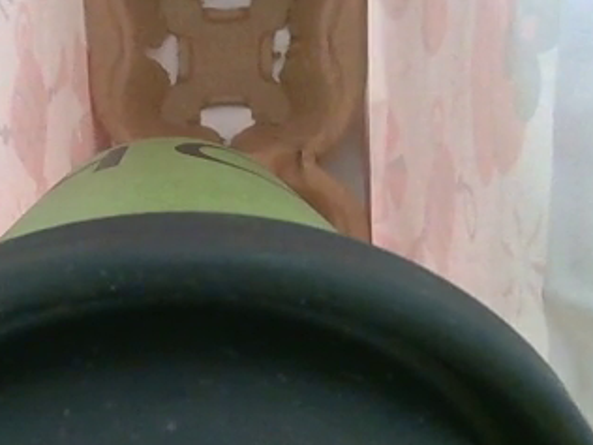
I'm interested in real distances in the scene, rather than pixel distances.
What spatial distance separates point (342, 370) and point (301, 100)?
0.931 feet

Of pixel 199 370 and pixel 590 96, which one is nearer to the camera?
pixel 199 370

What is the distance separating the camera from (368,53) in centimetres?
29.8

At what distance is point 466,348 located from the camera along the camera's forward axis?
60 millimetres

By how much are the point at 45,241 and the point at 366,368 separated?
28 millimetres

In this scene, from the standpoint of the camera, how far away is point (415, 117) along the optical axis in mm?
260

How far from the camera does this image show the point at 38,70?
227mm

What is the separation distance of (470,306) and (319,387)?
0.015 m

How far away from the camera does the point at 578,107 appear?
128 mm

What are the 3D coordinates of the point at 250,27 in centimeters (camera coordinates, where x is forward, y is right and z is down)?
(33.9, -2.2, -8.6)

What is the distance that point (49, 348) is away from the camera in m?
0.056

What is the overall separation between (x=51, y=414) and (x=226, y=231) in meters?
0.019

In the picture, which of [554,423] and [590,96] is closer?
[554,423]

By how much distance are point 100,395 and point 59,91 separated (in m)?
0.219

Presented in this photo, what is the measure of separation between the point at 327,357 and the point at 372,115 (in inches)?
9.53

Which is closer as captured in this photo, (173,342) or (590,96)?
(173,342)

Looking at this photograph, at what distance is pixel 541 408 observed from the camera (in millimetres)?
62

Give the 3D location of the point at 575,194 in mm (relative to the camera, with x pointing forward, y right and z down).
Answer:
(128, 44, -4)

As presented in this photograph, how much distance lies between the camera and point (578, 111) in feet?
0.418

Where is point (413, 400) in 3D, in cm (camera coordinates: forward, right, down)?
(6.2, 0.9, 1.5)

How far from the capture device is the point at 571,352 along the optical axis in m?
0.130
